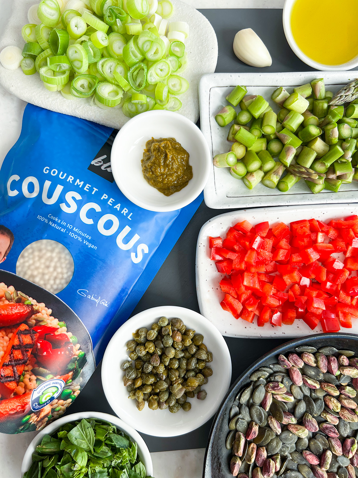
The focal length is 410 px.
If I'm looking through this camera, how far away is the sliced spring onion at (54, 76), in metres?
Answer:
0.268 m
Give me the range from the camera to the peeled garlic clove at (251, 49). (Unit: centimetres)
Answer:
29.0 cm
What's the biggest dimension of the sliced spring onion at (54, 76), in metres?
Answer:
0.019 m
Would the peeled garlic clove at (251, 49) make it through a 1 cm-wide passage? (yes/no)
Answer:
No
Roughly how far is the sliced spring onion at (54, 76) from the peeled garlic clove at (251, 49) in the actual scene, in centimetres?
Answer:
13.9 cm
